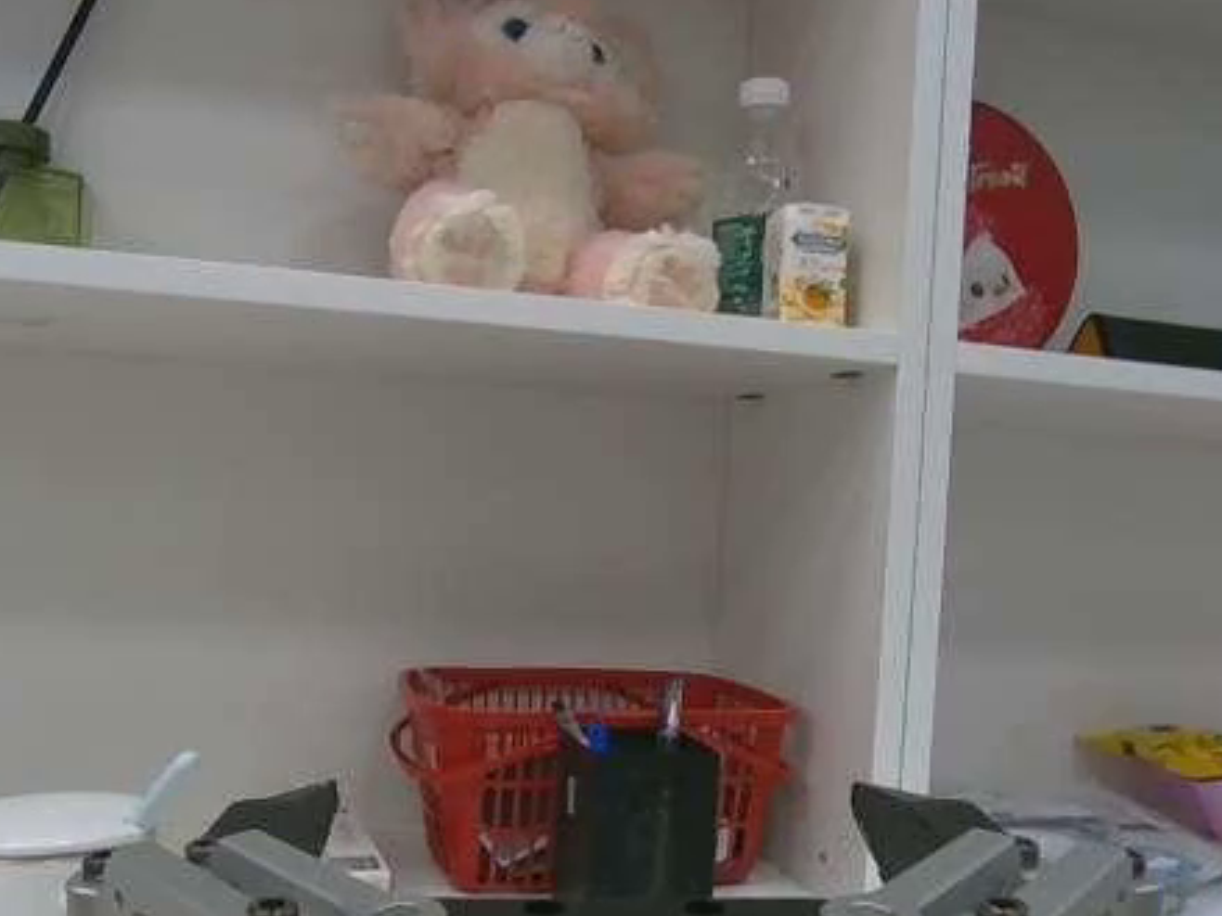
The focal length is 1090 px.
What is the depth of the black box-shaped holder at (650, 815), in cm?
58.7
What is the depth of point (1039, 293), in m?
0.834
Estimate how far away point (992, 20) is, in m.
0.819
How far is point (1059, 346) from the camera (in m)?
0.920
